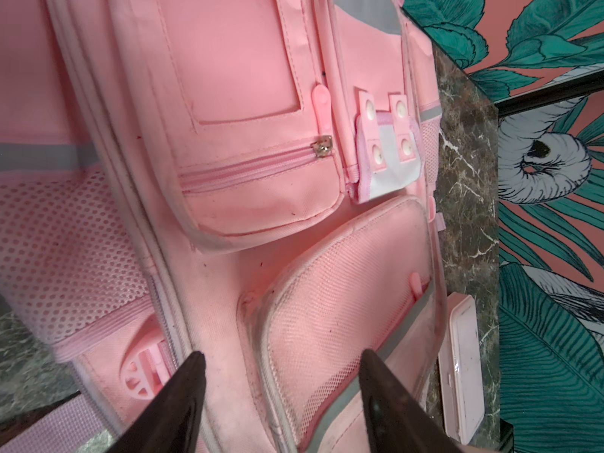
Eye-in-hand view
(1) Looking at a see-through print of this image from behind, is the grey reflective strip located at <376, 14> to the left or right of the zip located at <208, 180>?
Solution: left
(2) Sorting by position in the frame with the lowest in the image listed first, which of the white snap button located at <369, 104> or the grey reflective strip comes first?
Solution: the white snap button
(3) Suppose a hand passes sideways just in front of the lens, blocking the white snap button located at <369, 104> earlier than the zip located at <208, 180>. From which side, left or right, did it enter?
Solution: right
